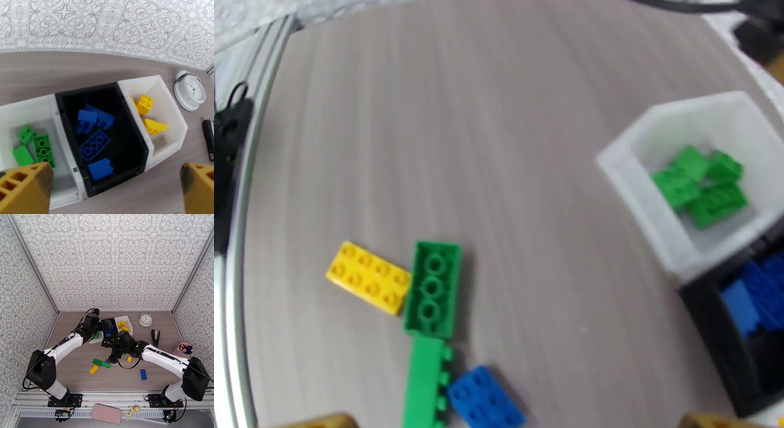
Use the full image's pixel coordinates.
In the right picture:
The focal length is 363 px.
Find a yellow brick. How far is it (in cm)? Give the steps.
Location: (367, 277)
Endpoints: (360, 299), (382, 257)
Size in the image = √((382 − 360)² + (299 − 257)²) = 47 px
Actual size ≈ 3.3 cm
Depth = focal length × actual size / size in the image = 363 × 3.3 / 47 = 25.5 cm
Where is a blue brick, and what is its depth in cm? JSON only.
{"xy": [485, 405], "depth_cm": 21.4}
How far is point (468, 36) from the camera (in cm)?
35.5
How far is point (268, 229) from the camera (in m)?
0.250
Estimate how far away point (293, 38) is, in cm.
33.5
